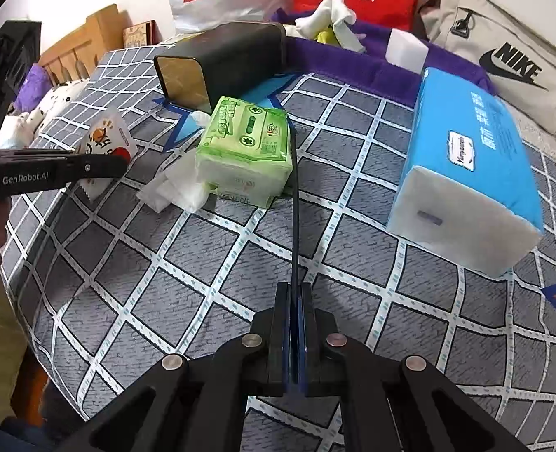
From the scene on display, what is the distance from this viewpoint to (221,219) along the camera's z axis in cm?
15.0

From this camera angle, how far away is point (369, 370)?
61 mm

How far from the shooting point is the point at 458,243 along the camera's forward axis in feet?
0.375

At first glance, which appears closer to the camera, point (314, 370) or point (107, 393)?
point (314, 370)

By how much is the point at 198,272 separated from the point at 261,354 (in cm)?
7.3

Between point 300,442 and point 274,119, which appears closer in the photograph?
point 300,442

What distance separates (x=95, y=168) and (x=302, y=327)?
18.1cm

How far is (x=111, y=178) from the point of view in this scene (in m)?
0.176

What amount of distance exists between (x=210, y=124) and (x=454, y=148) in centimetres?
13.9

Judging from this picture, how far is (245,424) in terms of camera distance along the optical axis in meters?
0.091

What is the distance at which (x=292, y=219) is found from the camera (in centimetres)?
14.7

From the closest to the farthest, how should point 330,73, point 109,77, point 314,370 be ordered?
point 314,370 < point 330,73 < point 109,77

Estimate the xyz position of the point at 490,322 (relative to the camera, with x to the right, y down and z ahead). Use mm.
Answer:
(123, 57, 101)

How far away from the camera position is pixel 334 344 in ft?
0.242

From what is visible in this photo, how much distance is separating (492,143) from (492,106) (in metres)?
0.065

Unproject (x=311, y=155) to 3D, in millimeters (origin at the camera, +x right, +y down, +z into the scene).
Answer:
(24, -51, 178)

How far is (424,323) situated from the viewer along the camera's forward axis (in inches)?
4.36
